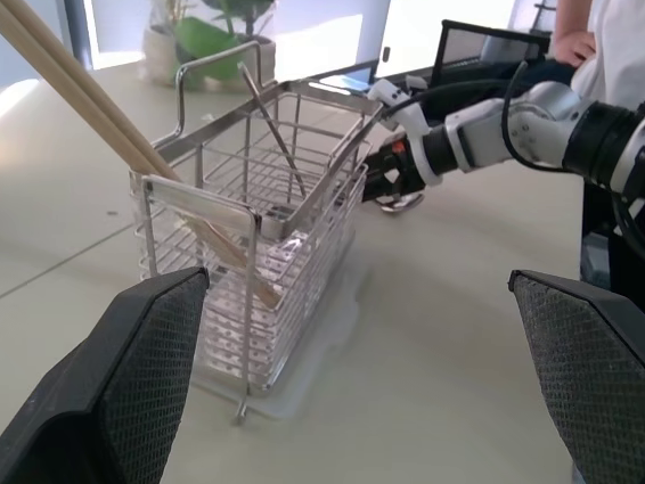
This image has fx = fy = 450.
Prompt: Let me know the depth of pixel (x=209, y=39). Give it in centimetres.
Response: 67.6 centimetres

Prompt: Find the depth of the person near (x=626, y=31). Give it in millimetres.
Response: 713 millimetres

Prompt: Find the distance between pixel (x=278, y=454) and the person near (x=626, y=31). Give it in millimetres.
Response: 824 millimetres

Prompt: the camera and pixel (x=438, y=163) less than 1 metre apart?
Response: yes

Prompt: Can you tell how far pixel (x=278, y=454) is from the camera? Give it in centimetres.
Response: 24.9 centimetres

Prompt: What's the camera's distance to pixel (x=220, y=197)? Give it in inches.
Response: 7.5 inches

